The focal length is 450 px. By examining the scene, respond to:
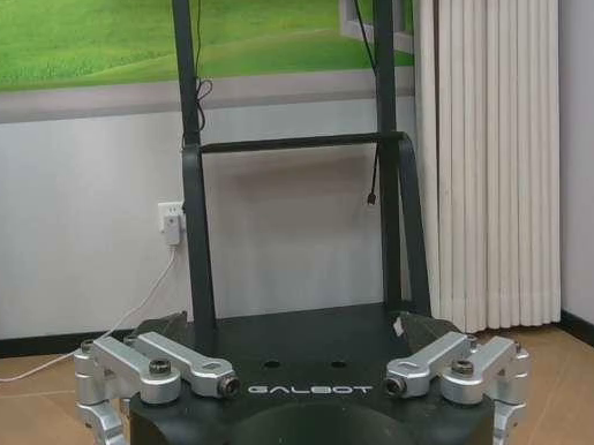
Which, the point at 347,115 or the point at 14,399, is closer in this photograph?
the point at 14,399

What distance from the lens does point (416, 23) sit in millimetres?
1196

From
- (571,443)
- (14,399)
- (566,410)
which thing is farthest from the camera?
(14,399)

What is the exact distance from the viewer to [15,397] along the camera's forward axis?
3.576 ft

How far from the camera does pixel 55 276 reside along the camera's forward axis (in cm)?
129.2

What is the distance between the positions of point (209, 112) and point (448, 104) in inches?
25.49

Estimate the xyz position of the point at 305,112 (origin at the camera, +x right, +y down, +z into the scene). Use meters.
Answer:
(0.022, -0.318, 1.301)

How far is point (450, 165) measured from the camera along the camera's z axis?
121.8cm

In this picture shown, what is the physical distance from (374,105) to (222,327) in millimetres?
770

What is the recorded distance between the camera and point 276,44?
126.0 centimetres

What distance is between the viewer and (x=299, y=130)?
51.49 inches

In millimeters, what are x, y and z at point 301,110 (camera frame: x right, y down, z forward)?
(12, -324, 1298)

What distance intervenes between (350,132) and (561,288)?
753mm

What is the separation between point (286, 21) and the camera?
1253mm

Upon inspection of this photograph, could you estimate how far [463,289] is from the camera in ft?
4.163

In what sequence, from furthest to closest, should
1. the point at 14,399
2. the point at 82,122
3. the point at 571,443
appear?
the point at 82,122
the point at 14,399
the point at 571,443

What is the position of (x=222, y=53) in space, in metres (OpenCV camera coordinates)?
(-0.211, -0.474, 1.247)

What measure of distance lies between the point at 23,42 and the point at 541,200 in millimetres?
1477

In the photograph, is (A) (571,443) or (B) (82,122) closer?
(A) (571,443)

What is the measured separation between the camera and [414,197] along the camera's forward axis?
1.108 meters

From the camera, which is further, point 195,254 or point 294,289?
point 294,289

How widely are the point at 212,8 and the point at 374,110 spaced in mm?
536

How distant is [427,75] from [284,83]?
386 mm
